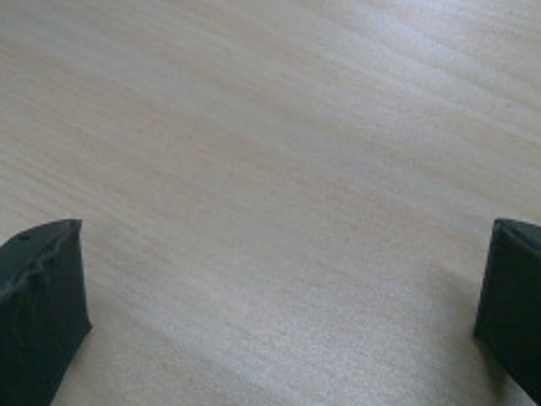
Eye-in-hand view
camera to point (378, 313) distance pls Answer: roughly 11 centimeters
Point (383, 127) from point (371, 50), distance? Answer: roughly 3 centimeters
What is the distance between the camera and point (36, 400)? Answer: roughly 7 centimeters
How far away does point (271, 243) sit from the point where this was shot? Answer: roughly 11 centimeters
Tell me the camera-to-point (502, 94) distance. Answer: roughly 14 centimeters
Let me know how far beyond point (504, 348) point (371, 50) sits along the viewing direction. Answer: roughly 6 centimeters
